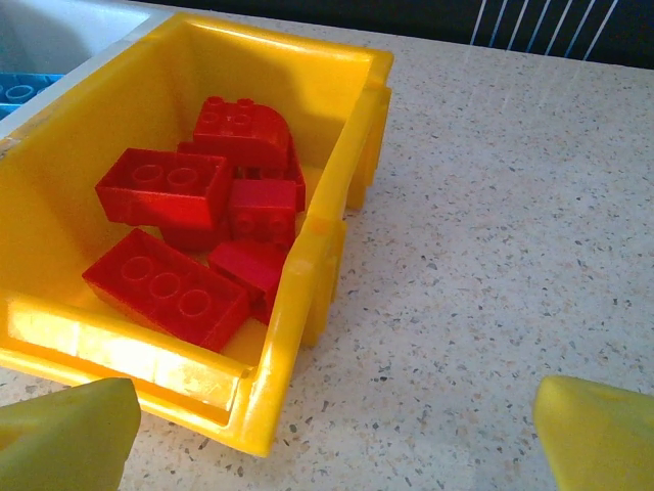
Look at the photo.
The lateral offset of the white bin at (61, 20) from the gripper fingertips is 16 cm to the left.
The lateral offset of the red bricks at (169, 188) from the gripper fingertips is 7 cm to the left.
To point straight at the white bin at (61, 20), the robot's hand shifts in its camera picture up.
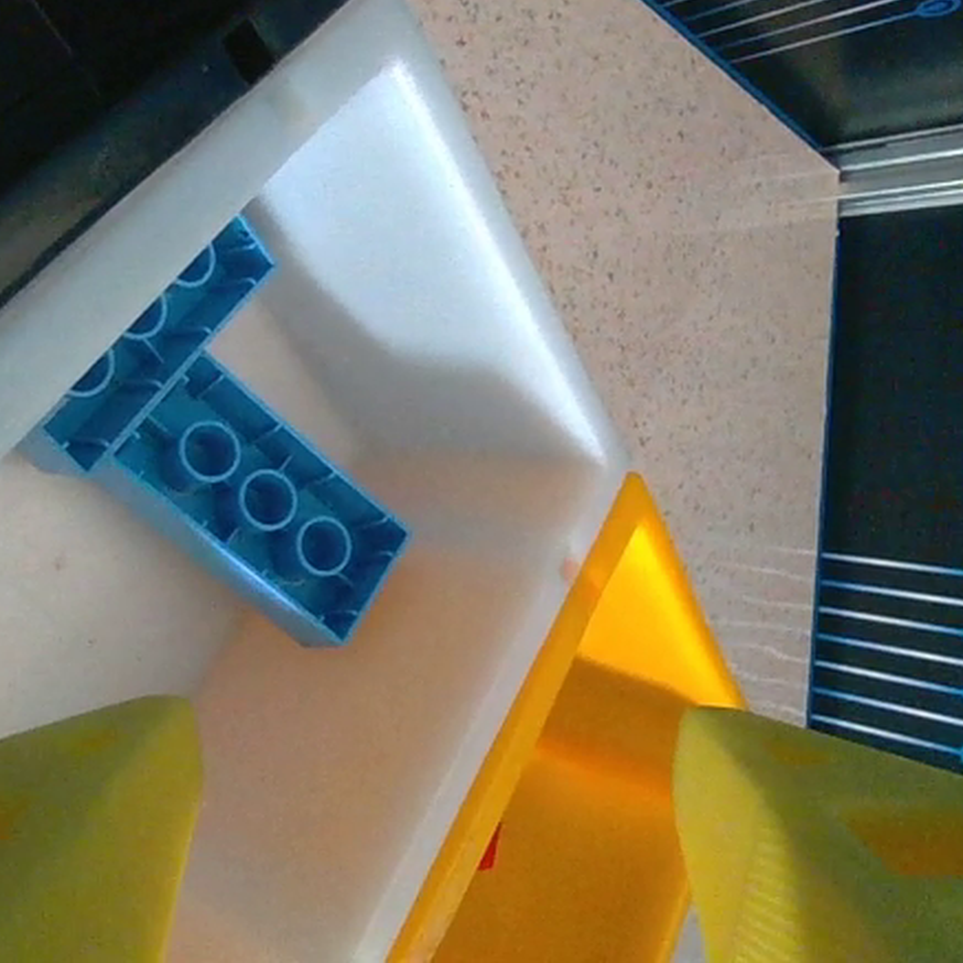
The lateral offset of the white bin at (380, 192) from the gripper fingertips is 1 cm to the left.
To point straight at the white bin at (380, 192), the robot's hand shifts in its camera picture up.
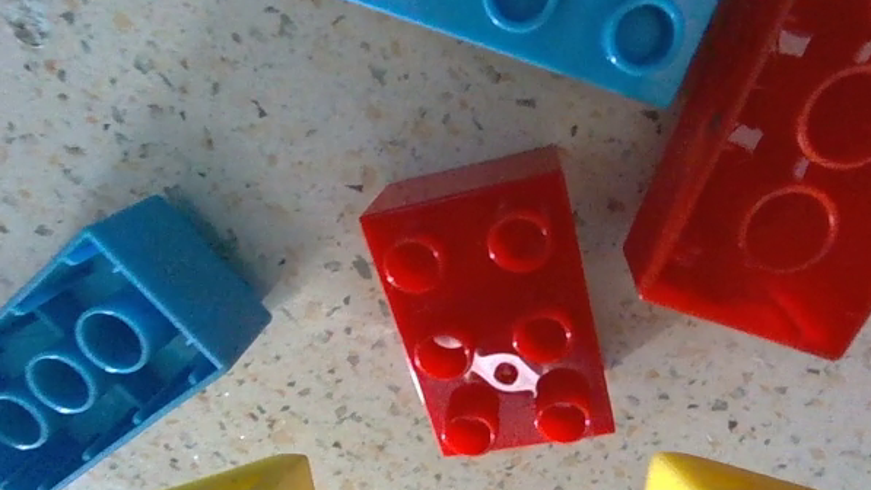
The lateral offset of the large red brick at (797, 177) from the gripper fingertips is 4 cm to the right.
To point straight at the blue brick at (108, 343), the robot's hand shifts in its camera picture up.
